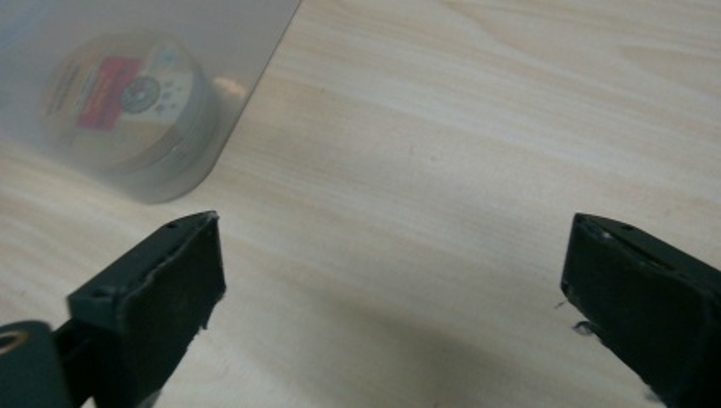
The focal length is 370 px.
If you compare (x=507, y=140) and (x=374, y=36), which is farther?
(x=374, y=36)

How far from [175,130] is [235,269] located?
6.1 cm

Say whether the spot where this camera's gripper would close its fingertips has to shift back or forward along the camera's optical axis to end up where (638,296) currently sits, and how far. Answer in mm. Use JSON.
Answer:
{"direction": "back", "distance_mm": 41}

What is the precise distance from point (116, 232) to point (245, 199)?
0.194 feet

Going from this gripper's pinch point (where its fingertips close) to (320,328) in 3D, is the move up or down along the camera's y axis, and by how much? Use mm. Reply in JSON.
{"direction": "down", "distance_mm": 41}

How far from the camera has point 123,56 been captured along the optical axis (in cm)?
15.9

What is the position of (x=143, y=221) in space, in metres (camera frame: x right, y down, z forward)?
(-0.095, 0.008, 0.162)

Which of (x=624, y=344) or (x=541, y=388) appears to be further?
(x=541, y=388)

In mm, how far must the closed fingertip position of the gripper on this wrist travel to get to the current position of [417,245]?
39

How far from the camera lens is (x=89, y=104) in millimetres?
152

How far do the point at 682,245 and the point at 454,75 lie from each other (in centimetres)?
11.4

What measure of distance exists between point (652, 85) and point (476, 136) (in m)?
0.082

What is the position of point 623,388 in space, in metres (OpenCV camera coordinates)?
(0.089, 0.063, 0.124)

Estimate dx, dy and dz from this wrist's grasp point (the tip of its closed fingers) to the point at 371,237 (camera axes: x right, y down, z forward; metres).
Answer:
(-0.004, 0.007, 0.038)

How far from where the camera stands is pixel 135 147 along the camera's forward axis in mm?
144

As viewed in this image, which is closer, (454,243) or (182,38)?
(454,243)

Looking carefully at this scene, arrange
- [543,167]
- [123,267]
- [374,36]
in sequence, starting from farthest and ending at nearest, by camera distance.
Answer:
[374,36] → [543,167] → [123,267]

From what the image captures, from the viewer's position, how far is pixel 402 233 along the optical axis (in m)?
0.150

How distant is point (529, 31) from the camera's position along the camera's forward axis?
17.9 centimetres

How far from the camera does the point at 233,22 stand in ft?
0.651

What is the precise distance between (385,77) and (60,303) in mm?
172

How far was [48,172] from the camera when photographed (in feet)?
0.576

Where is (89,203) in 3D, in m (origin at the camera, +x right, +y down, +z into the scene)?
(-0.124, 0.000, 0.168)

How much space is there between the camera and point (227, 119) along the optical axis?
177mm

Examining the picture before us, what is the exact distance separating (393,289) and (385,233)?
23 mm

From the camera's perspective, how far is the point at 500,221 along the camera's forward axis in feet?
0.485

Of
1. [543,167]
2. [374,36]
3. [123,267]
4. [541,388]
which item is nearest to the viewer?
[123,267]
